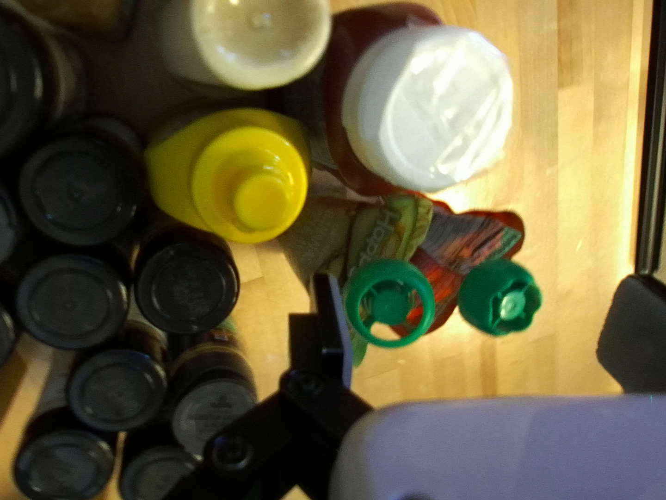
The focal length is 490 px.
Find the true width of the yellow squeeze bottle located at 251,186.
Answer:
4.7 cm
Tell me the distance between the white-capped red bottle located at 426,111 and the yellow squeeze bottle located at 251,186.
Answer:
6.2 cm
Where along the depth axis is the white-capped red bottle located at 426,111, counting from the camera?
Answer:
15.7 cm
